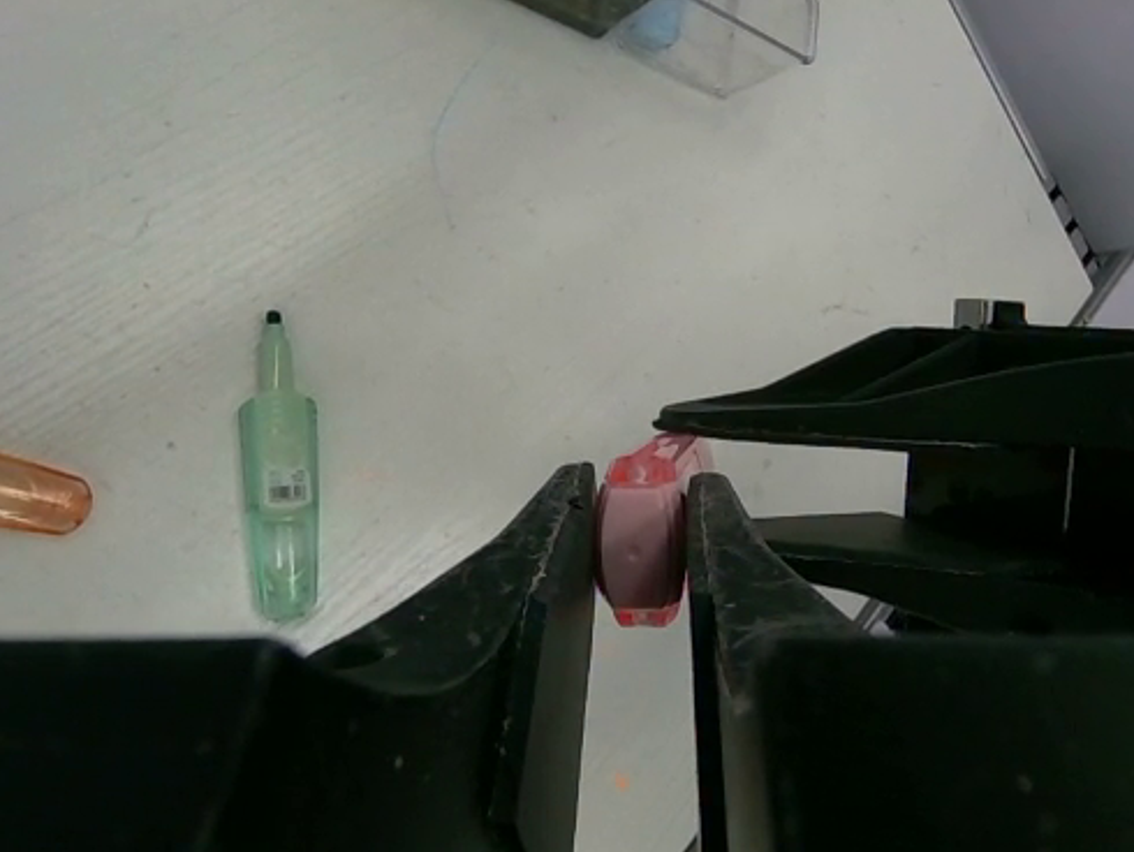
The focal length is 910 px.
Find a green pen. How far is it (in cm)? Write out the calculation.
Pixel: (281, 420)
Edges: (243, 467), (314, 465)
Size in pixels = √((314 - 243)² + (467 - 465)²) = 71 px
Real size ≈ 2.5 cm
Depth = focal length · real size / size in pixels = 910 · 2.5 / 71 = 32.0 cm
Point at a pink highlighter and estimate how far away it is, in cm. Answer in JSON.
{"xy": [639, 505], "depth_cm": 14.2}
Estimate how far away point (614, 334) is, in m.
0.439
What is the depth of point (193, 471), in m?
0.331
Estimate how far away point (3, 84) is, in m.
0.308
